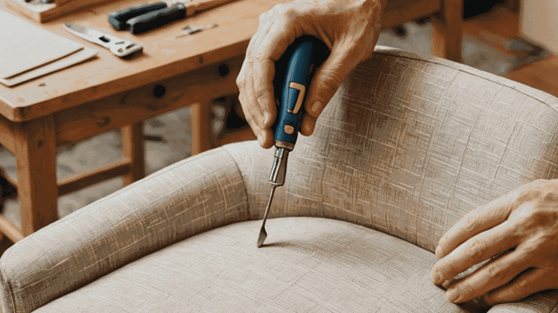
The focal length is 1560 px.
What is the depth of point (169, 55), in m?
2.035
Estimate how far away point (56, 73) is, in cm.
198.5
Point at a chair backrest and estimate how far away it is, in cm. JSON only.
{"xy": [420, 148], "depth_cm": 175.8}
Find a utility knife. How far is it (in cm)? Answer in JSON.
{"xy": [106, 41], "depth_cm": 206.8}
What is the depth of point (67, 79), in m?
1.968
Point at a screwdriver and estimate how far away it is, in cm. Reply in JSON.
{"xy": [291, 106], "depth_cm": 166.1}
